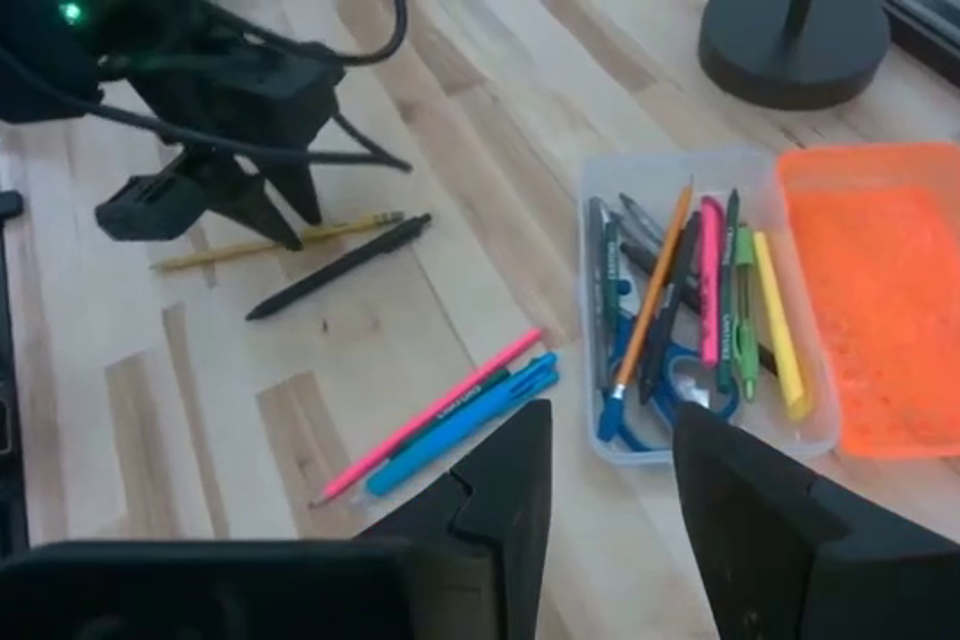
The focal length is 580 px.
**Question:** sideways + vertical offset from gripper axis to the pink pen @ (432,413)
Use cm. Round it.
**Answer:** Left 9 cm; down 12 cm.

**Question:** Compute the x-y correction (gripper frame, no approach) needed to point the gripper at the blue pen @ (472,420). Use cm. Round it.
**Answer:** Left 6 cm; down 12 cm.

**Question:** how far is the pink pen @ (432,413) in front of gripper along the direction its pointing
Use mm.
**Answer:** ~213 mm.

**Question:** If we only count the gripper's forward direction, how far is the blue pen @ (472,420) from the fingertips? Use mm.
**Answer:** ~204 mm.

